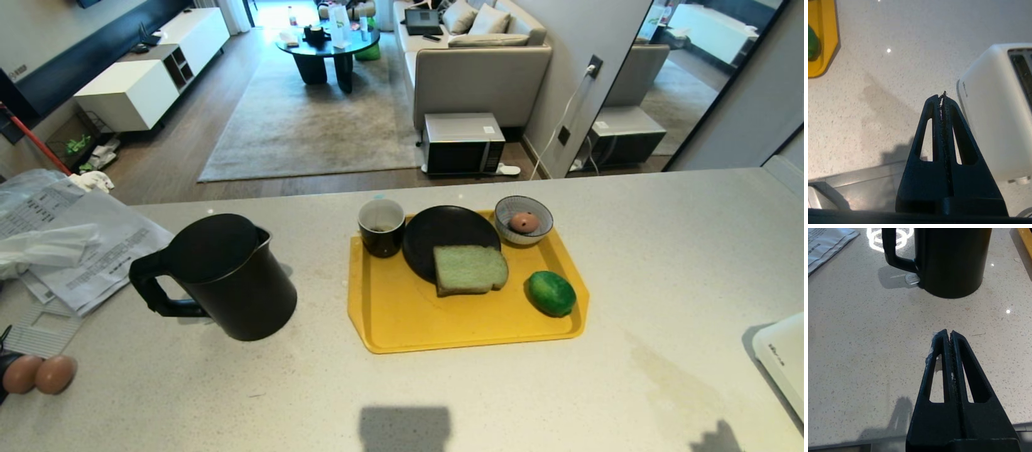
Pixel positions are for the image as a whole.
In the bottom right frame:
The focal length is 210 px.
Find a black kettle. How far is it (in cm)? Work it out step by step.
Pixel: (948, 260)
Edge pixels: (887, 263), (985, 263)
Apparent size = 985 − 887 = 98 px
True size ≈ 16.8 cm
Distance from the camera = focal length × true size / apparent size = 210 × 16.8 / 98 = 36.0 cm
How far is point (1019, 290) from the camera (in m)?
0.413
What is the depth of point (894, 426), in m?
0.290
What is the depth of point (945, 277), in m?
0.365
